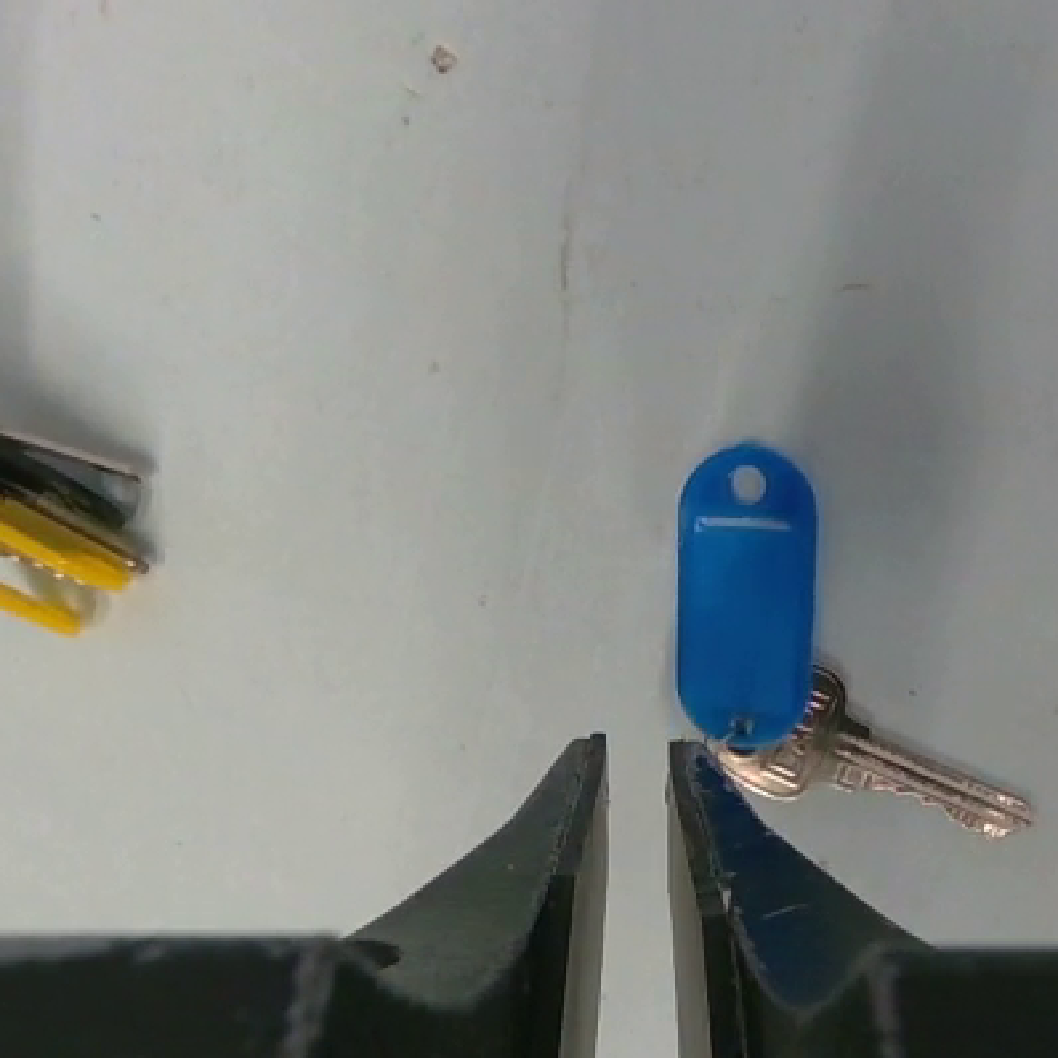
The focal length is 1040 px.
Prompt: If the picture were flipped upside down, would the blue-capped key seen at column 748, row 503 be above the bare silver key shaft?
Response: no

Prompt: Left or right: which direction should I push the bare silver key shaft to close its gap with the photo's centre line?
Response: left

